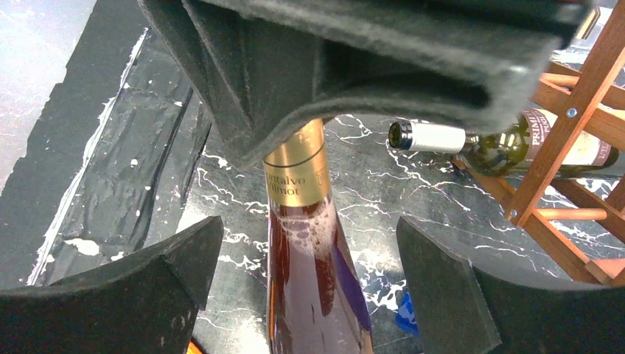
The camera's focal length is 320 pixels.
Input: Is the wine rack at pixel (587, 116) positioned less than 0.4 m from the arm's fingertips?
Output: Yes.
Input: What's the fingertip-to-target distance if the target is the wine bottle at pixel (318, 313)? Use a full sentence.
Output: The distance from the fingertips to the wine bottle at pixel (318, 313) is 5.2 cm.
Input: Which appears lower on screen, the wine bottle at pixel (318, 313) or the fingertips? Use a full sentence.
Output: The wine bottle at pixel (318, 313) is lower in the frame.
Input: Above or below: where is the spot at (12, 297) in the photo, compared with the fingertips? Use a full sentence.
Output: In the photo, the spot at (12, 297) is below the fingertips.
